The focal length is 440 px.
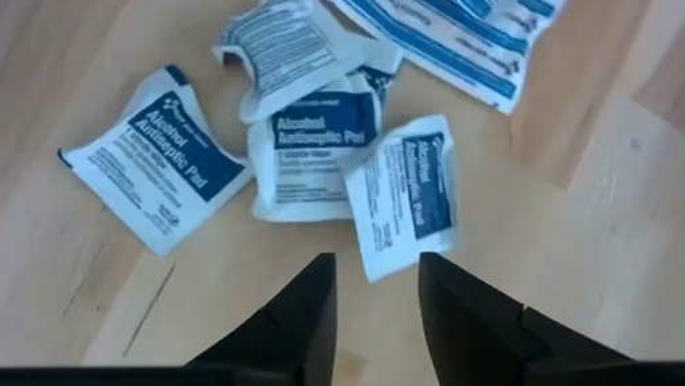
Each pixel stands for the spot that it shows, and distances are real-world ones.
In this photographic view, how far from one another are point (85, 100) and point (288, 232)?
80 millimetres

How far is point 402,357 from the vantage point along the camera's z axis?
0.161 meters

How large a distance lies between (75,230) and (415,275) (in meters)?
0.118

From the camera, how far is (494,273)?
16.8cm

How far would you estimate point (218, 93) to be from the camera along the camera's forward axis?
0.152m

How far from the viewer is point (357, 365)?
0.158 m

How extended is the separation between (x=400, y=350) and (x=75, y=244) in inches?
4.68

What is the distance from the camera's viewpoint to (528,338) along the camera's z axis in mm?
63

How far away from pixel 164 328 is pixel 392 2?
14.1 cm

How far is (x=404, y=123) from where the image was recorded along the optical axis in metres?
0.163

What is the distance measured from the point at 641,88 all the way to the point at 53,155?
22.5 cm

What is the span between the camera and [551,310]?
6.74 inches

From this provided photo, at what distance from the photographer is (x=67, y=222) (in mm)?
144

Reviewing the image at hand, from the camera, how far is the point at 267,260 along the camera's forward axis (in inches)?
6.06

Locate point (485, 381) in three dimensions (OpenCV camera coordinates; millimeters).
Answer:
(23, 30, 69)

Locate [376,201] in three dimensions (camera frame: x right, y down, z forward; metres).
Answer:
(0.012, 0.003, 0.147)

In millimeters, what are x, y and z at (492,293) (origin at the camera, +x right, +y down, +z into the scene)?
(28, 19, 80)

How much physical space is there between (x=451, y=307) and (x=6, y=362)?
14.6 centimetres
